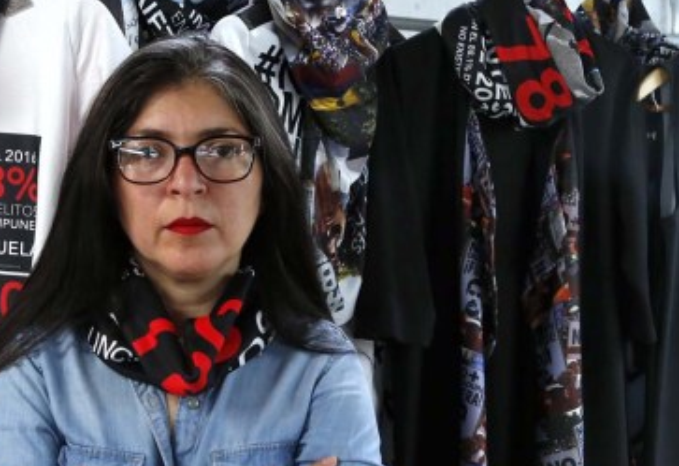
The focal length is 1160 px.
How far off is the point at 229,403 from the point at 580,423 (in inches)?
30.2

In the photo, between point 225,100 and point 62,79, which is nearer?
point 225,100

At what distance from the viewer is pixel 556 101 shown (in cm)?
162

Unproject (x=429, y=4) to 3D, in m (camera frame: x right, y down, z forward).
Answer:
(0.20, -0.50, 2.59)

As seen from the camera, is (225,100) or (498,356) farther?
(498,356)

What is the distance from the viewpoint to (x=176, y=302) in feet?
3.62

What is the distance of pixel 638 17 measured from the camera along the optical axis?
200cm

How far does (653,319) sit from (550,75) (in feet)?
1.48

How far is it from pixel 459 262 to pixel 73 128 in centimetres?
59

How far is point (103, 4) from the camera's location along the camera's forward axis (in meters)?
1.40

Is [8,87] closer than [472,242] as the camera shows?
Yes

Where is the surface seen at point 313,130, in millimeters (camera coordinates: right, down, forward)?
(-35, -134, 1516)

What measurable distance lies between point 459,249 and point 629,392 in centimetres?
44

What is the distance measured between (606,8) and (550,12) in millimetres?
344

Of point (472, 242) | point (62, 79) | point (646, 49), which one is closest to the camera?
point (62, 79)

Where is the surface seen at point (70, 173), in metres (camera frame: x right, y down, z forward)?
(-0.25, -0.06, 1.08)

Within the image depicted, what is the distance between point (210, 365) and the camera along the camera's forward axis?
1041 millimetres

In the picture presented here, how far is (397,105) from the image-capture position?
5.32 ft

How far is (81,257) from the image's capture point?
1.08 m

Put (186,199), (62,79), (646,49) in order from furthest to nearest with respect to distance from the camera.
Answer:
(646,49), (62,79), (186,199)

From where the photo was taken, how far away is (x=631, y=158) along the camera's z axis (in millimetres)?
1790

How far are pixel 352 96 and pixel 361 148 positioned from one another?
0.07m

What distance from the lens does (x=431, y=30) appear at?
1.66 meters
